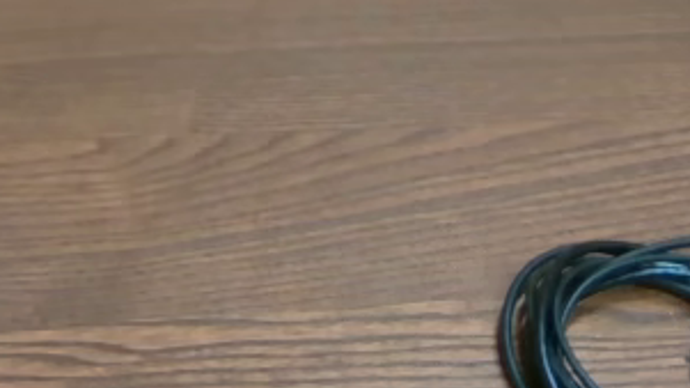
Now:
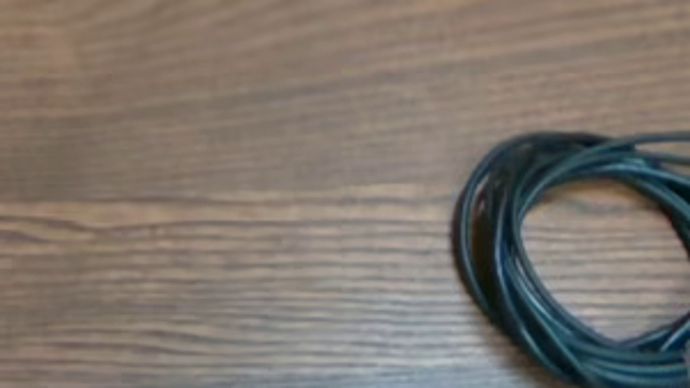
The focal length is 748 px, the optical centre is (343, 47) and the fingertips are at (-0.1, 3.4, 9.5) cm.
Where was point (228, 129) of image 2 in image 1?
[270, 256]
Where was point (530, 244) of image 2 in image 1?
[579, 352]
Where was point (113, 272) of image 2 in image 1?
out of view
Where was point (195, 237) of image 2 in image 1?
[241, 356]
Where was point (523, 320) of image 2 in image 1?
out of view
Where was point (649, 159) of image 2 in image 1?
[686, 262]
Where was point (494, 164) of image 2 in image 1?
[531, 274]
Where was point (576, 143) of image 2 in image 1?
[611, 253]
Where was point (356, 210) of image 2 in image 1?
[399, 326]
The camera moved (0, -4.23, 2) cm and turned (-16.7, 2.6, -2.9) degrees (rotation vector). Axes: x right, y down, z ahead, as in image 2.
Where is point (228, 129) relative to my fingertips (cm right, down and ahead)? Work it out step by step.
Same point in image 1: (270, 256)
Lens distortion: small
Corrected for the turn = (270, 256) rotated by (16.7, -2.6, 2.9) degrees = (234, 29)
Parallax in y = 29 - 129 = -100 px
Pixels from centre = 29 - 47 = -18 px
Depth = (focal length * move down - pixels from centre * move ahead) / parallax = (748 * (-4.23) - (-18) * 2) / (-100) = (-3164.04 - (-36)) / (-100) = -3128.04 / (-100) = 31.3 cm
Right of the camera = (x - centre x) * depth / focal length = (228 - 343) * 31.3 / 748 = -4.8 cm
Down from the camera = (y - centre y) * depth / focal length = (129 - 47) * 31.3 / 748 = 3.4 cm
From the fingertips = (right, down, depth) - fingertips = (-4.8, 3.4, 31.3) - (-0.1, 3.4, 9.5) = (-4.7, 0.0, 21.8) cm
Would closing now pinch that exact spot? no
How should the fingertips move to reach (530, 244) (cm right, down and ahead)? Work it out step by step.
Same point in image 1: (579, 352)
Lens distortion: small
Corrected for the turn = (579, 352) rotated by (16.7, -2.6, 2.9) degrees = (518, 126)
Parallax in y = 126 - 244 = -118 px
Pixels from centre = 126 - 47 = 79 px
Depth = (focal length * move down - pixels from centre * move ahead) / parallax = (748 * (-4.23) - 79 * 2) / (-118) = (-3164.04 - 158) / (-118) = -3322.04 / (-118) = 28.2 cm
Right of the camera = (x - centre x) * depth / focal length = (530 - 343) * 28.2 / 748 = 7.0 cm
Down from the camera = (y - centre y) * depth / focal length = (244 - 47) * 28.2 / 748 = 7.4 cm
From the fingertips = (right, down, depth) - fingertips = (7.0, 7.4, 28.2) - (-0.1, 3.4, 9.5) = (7.1, 4.0, 18.7) cm
Would closing now pinch that exact spot? no
